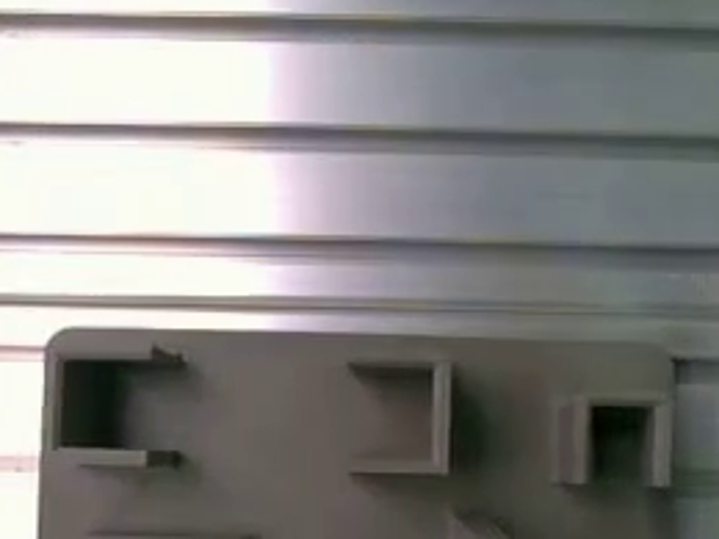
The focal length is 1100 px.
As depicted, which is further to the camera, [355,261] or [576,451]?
[355,261]

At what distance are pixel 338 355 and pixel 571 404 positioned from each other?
0.278ft

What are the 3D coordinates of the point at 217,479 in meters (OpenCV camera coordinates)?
(-0.049, 0.073, 0.377)

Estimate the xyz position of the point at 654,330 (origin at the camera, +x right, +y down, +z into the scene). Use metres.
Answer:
(0.104, 0.022, 0.384)

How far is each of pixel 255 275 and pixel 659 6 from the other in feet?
0.568

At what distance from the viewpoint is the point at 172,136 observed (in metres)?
0.405

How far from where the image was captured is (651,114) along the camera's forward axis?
1.299 ft

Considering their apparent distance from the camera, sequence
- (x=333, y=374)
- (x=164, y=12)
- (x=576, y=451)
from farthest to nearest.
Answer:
(x=164, y=12), (x=333, y=374), (x=576, y=451)

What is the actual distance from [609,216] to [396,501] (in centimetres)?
12.5

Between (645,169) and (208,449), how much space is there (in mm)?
182

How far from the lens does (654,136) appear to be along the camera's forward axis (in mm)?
395

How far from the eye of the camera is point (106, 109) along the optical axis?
1.337 feet

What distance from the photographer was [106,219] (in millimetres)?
401

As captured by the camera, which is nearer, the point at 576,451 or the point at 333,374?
the point at 576,451

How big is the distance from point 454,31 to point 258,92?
0.240 feet

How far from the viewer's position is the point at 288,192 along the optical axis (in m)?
0.399

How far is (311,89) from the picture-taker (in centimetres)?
40.4

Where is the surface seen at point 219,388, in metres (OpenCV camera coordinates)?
(-0.048, 0.042, 0.383)

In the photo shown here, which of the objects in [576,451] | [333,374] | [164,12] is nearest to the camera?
[576,451]

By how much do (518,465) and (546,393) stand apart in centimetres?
2.7

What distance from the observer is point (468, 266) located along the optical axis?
0.391 meters

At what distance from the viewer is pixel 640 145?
0.396 metres
